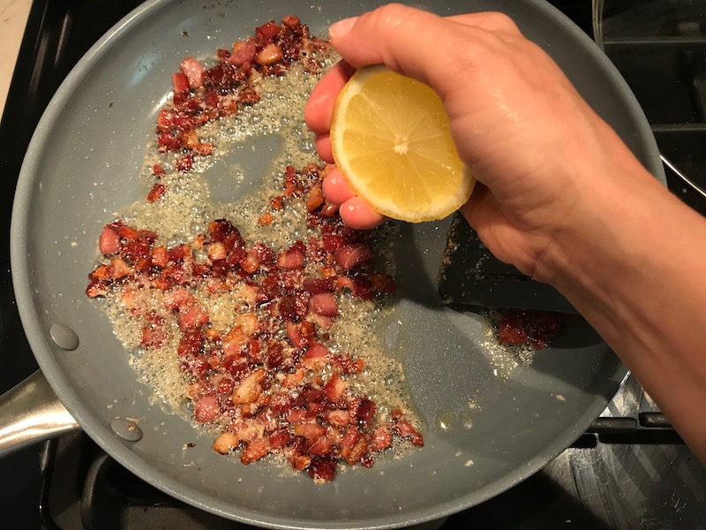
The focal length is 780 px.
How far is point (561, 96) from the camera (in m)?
0.246
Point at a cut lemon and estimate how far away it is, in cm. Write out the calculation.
Position in the image: (398, 147)
Endpoints: (352, 78), (444, 215)
Size in pixels = sqrt((444 - 352)**2 + (215 - 78)**2) = 165 px
Actual size ~ 6.0 cm
Depth = focal length * actual size / size in pixels = 780 * 6.0 / 165 = 28.4 cm
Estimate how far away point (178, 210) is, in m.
0.341
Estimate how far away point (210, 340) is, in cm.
32.6
